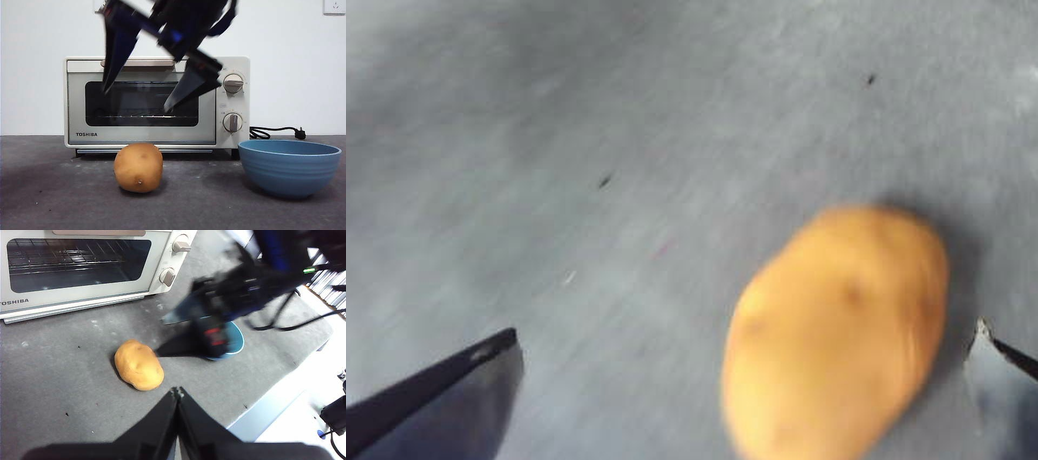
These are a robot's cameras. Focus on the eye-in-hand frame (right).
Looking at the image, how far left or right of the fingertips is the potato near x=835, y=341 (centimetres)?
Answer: right by 3 centimeters
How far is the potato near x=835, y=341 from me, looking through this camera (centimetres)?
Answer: 19 centimeters
